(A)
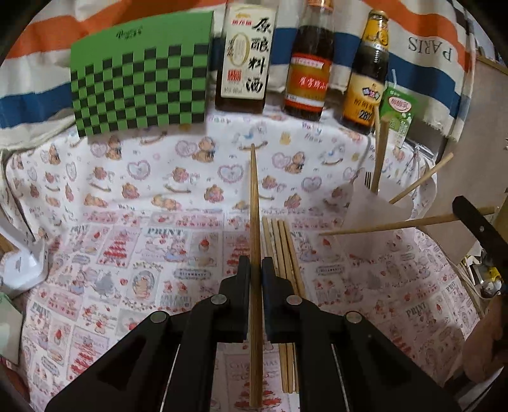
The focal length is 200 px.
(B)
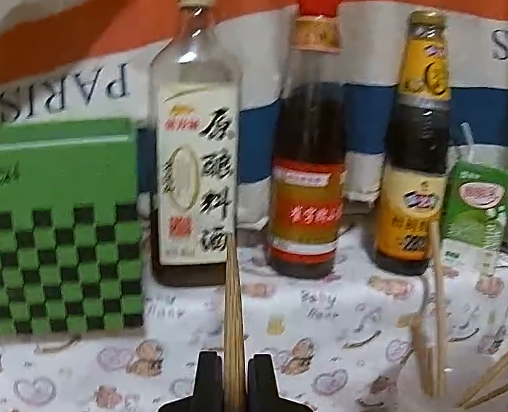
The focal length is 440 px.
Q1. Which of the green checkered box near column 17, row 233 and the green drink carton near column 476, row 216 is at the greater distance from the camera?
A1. Probably the green drink carton.

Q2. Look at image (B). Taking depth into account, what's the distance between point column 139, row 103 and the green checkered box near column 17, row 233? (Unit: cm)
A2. Approximately 17.8 cm.

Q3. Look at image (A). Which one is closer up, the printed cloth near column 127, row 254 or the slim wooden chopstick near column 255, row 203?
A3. The slim wooden chopstick, by the look of it.

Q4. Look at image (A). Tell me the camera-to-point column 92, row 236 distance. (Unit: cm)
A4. Maybe 22.2 cm.

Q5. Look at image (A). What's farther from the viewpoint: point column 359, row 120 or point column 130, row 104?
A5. Farther: point column 359, row 120

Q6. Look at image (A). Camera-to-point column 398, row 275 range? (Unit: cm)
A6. About 23.1 cm.

